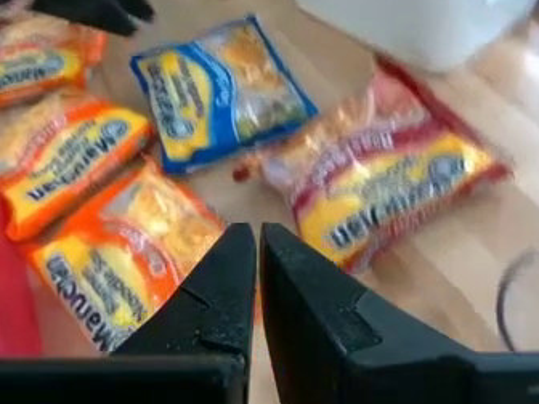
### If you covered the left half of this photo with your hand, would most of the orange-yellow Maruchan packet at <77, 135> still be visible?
no

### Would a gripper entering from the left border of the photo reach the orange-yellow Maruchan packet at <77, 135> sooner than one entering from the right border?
yes

